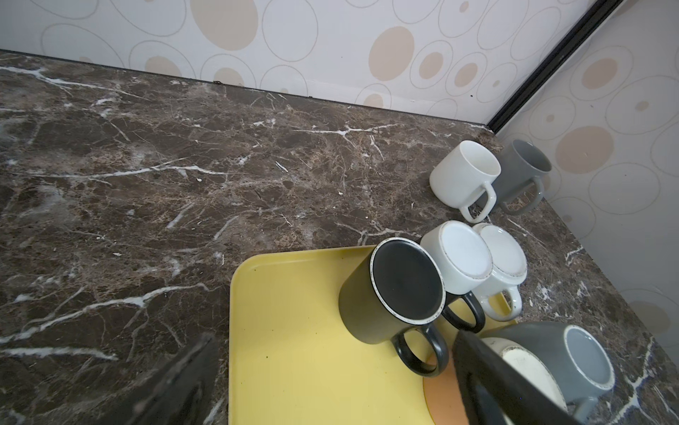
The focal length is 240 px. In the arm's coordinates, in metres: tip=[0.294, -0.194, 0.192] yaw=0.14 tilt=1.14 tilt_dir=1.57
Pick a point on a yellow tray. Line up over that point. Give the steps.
Yellow tray: pixel (305, 375)
Spot straight below the gripper: (279, 386)
Offset right in the picture ≈ 0.024 m
Offset up in the picture ≈ 0.009 m
Picture right, in the arm's axes = (cos(yaw), sin(yaw)) = (cos(0.14), sin(0.14)) = (0.990, 0.140)
Picture up, in the arm's axes = (-sin(yaw), cos(yaw)) = (-0.140, 0.990)
Move = offset right × picture right + offset up × picture up = 0.024 × (0.990, 0.140) + 0.009 × (-0.140, 0.990) = (0.022, 0.012) m
Goal = tip + move = (0.294, -0.194) + (0.022, 0.012) = (0.316, -0.182) m
Length of the move = √(0.022² + 0.012²) = 0.025 m
Lined up before moving (within 0.02 m)? 0.025 ≥ 0.02, so no
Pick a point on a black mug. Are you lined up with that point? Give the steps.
Black mug: pixel (392, 294)
Spot straight below the gripper: (279, 386)
Offset right in the picture ≈ 0.080 m
Offset up in the picture ≈ 0.058 m
Picture right, in the arm's axes = (cos(yaw), sin(yaw)) = (cos(0.14), sin(0.14)) = (0.990, 0.140)
Picture up, in the arm's axes = (-sin(yaw), cos(yaw)) = (-0.140, 0.990)
Move = offset right × picture right + offset up × picture up = 0.080 × (0.990, 0.140) + 0.058 × (-0.140, 0.990) = (0.071, 0.069) m
Goal = tip + move = (0.294, -0.194) + (0.071, 0.069) = (0.365, -0.125) m
Length of the move = √(0.071² + 0.069²) = 0.099 m
Lined up (within 0.02 m)? 0.099 ≥ 0.02, so no
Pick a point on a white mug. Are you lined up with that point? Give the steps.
White mug: pixel (468, 170)
Spot straight below the gripper: (279, 386)
Offset right in the picture ≈ 0.264 m
Offset up in the picture ≈ 0.276 m
Picture right, in the arm's axes = (cos(yaw), sin(yaw)) = (cos(0.14), sin(0.14)) = (0.990, 0.140)
Picture up, in the arm's axes = (-sin(yaw), cos(yaw)) = (-0.140, 0.990)
Move = offset right × picture right + offset up × picture up = 0.264 × (0.990, 0.140) + 0.276 × (-0.140, 0.990) = (0.223, 0.310) m
Goal = tip + move = (0.294, -0.194) + (0.223, 0.310) = (0.517, 0.116) m
Length of the move = √(0.223² + 0.310²) = 0.382 m
Lined up (within 0.02 m)? 0.382 ≥ 0.02, so no
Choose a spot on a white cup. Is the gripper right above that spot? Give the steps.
White cup: pixel (510, 264)
Spot straight below the gripper: (279, 386)
Offset right in the picture ≈ 0.261 m
Offset up in the picture ≈ 0.115 m
Picture right, in the arm's axes = (cos(yaw), sin(yaw)) = (cos(0.14), sin(0.14)) = (0.990, 0.140)
Picture up, in the arm's axes = (-sin(yaw), cos(yaw)) = (-0.140, 0.990)
Move = offset right × picture right + offset up × picture up = 0.261 × (0.990, 0.140) + 0.115 × (-0.140, 0.990) = (0.242, 0.150) m
Goal = tip + move = (0.294, -0.194) + (0.242, 0.150) = (0.536, -0.044) m
Length of the move = √(0.242² + 0.150²) = 0.285 m
Lined up (within 0.02 m)? 0.285 ≥ 0.02, so no
